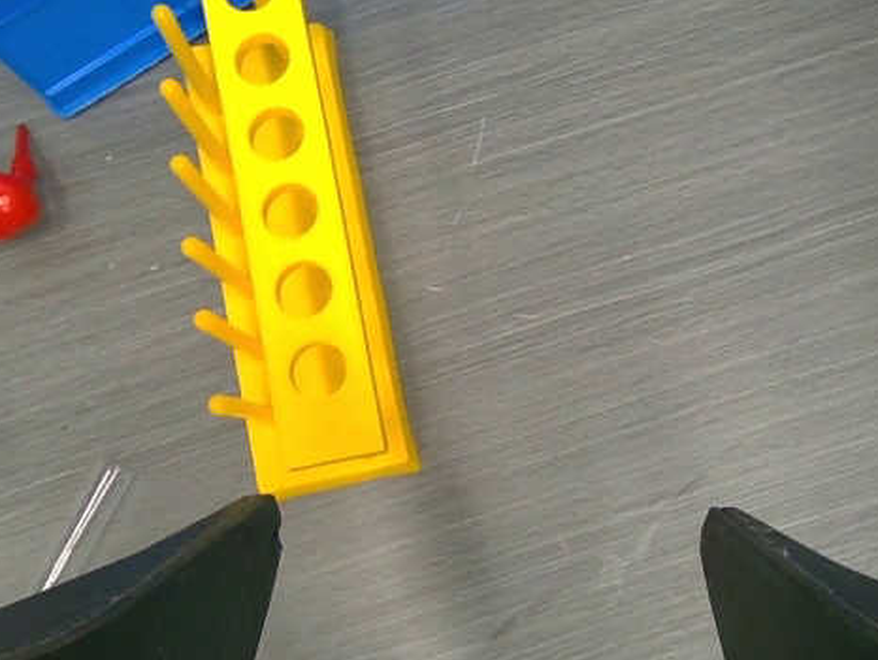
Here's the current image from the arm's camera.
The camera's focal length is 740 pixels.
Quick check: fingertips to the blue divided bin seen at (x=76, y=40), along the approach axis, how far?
About 27.9 centimetres.

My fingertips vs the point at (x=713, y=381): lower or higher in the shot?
Lower.

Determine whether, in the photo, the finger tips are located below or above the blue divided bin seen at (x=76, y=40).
Below.

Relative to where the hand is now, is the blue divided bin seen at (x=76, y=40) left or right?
Left.

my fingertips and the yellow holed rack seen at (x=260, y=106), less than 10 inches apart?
Yes.

